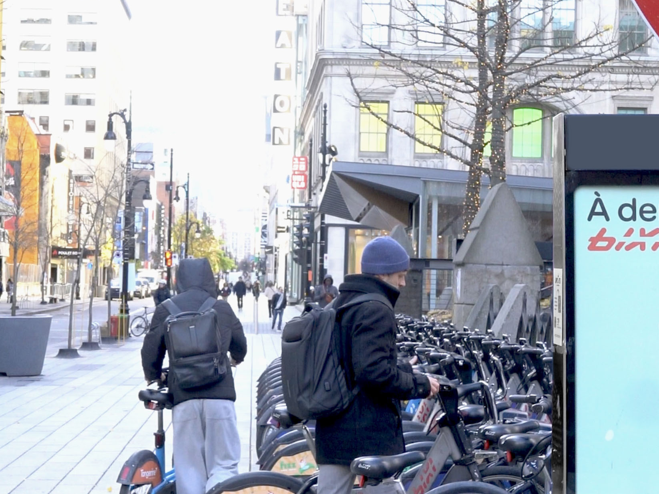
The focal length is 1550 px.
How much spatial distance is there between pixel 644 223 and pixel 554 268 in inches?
11.7

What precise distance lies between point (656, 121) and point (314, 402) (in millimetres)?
2539

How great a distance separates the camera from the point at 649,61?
65.0m

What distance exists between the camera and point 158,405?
31.6 ft

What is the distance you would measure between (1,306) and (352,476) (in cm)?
7184

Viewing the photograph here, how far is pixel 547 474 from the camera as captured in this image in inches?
269

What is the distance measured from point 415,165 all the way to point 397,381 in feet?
157

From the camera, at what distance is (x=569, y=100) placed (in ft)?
191

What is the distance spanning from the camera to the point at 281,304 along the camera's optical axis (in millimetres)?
52129

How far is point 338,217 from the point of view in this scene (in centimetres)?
2942

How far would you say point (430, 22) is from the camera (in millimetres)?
24255

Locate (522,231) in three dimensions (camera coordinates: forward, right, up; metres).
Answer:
(15.42, 1.91, 0.15)

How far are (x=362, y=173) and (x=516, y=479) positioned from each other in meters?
27.2

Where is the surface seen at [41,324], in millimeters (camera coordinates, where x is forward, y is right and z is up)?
(26812, -4984, -1336)

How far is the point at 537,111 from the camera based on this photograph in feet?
220

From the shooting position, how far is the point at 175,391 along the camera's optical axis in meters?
9.20

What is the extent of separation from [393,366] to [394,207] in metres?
31.7

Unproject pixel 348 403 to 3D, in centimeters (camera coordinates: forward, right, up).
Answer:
(664, 8, -67)
